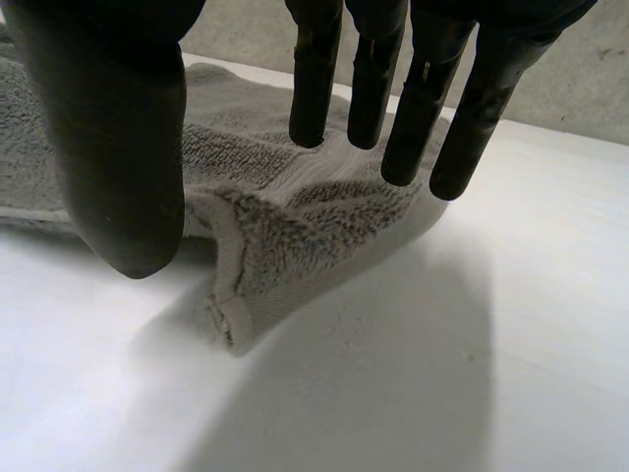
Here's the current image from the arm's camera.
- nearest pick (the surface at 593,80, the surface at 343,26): surface at 593,80
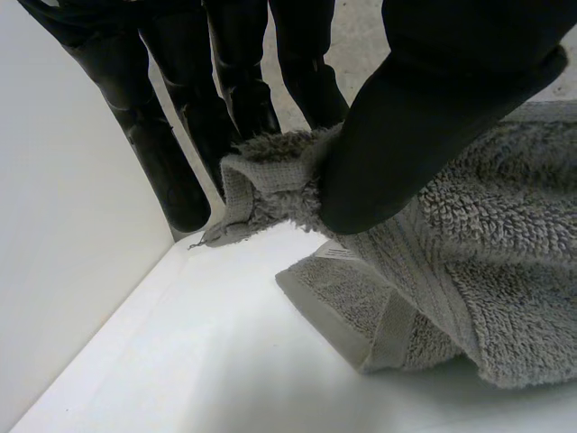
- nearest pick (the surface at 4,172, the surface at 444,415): surface at 444,415
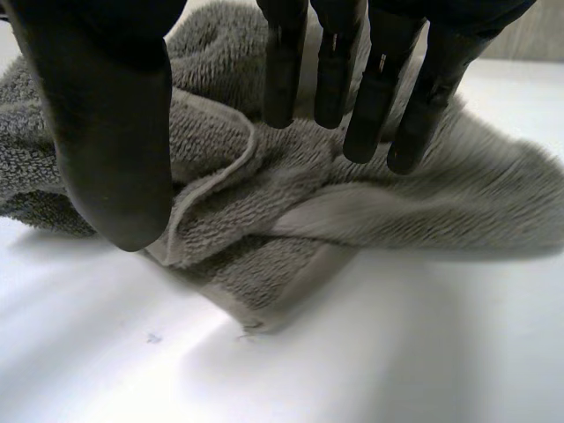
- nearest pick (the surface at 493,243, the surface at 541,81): surface at 493,243
